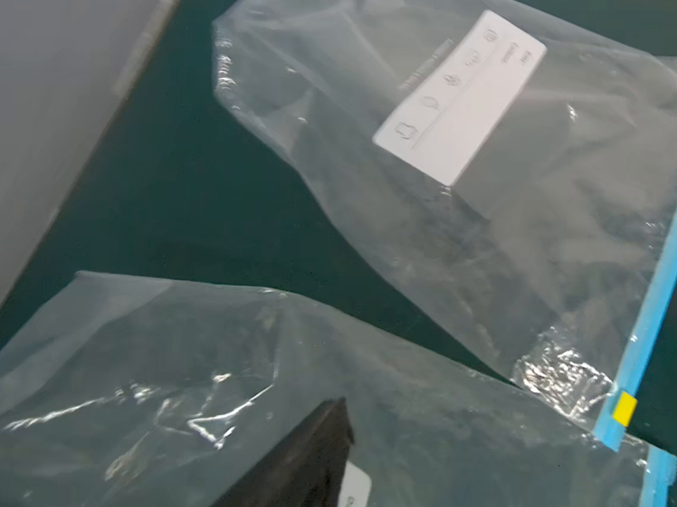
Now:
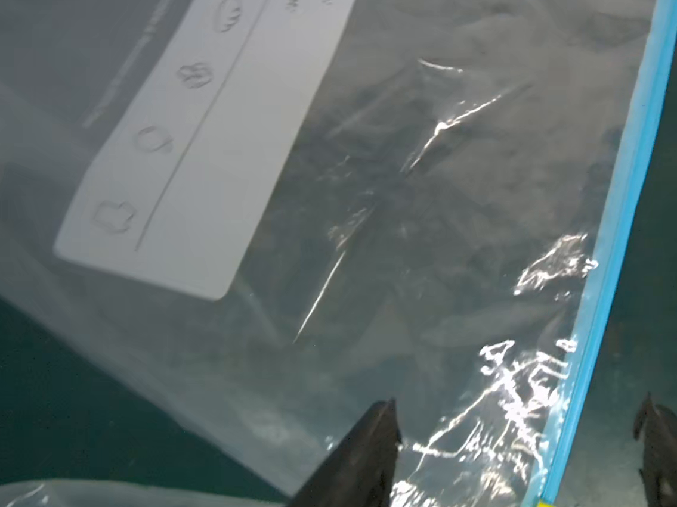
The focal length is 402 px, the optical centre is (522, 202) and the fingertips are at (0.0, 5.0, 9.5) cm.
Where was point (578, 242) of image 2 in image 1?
[663, 215]
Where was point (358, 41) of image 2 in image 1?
[536, 84]
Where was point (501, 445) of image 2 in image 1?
[599, 343]
